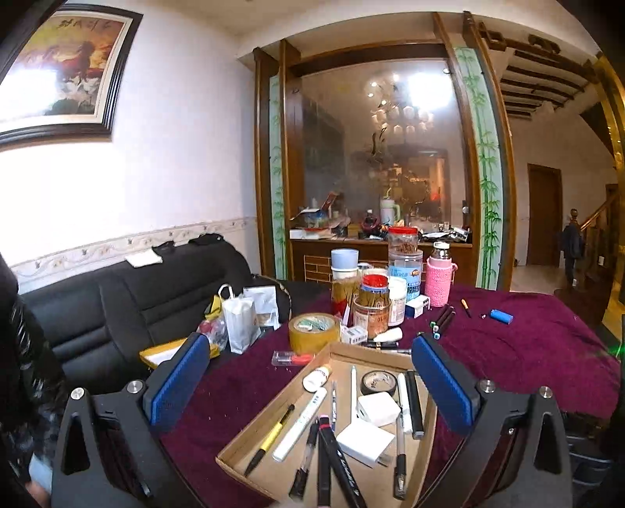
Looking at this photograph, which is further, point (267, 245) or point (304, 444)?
point (267, 245)

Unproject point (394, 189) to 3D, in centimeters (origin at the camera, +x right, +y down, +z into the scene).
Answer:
(54.6, -47.9, 145.3)

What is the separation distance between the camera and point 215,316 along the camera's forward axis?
1130 mm

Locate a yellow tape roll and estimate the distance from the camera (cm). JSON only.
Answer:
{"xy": [313, 332], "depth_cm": 44.9}

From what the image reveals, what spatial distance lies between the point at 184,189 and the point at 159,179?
205 mm

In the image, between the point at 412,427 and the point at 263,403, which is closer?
the point at 412,427

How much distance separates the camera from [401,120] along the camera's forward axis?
1.301m

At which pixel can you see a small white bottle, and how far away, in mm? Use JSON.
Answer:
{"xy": [316, 378], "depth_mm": 345}

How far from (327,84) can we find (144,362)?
210.9cm

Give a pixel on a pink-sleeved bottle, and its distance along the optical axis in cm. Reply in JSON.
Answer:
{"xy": [438, 277], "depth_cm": 60.7}

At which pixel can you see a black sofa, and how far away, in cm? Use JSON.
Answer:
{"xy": [117, 304], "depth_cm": 79.2}

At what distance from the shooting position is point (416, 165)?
1342 millimetres

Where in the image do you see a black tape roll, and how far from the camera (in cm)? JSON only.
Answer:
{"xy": [378, 382], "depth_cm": 35.0}

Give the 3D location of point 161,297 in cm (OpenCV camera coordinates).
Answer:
(-73.5, 16.8, 101.2)

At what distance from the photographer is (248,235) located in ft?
6.502

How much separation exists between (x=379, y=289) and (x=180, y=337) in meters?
0.993

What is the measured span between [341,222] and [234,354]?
3.704ft

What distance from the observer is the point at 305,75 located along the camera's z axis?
1539 mm

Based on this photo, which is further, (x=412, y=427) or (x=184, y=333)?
(x=184, y=333)

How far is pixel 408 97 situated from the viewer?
122.8 cm

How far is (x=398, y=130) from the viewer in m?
1.329

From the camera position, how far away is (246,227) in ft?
6.411

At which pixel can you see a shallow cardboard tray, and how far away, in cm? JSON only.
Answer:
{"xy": [234, 453], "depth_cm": 20.6}
